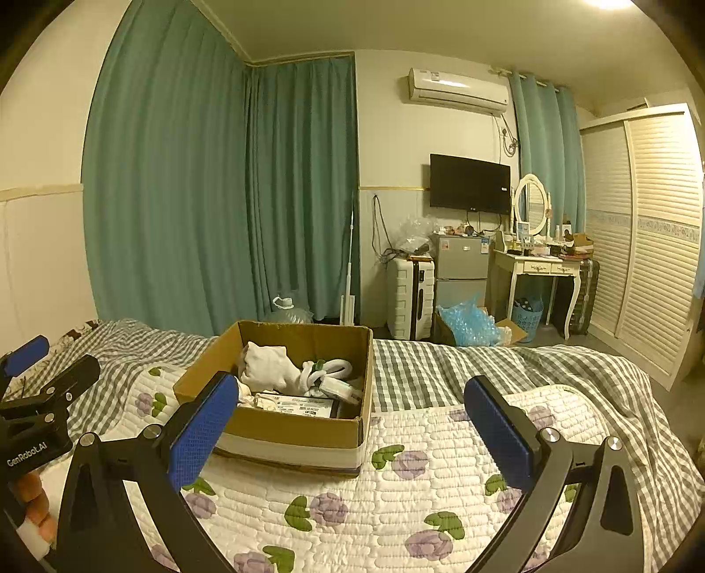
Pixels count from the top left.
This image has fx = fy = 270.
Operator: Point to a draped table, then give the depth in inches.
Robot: draped table not visible
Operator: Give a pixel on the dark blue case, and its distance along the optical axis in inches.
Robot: no dark blue case visible
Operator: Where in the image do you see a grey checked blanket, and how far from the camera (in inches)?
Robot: (440, 365), 18.9 inches
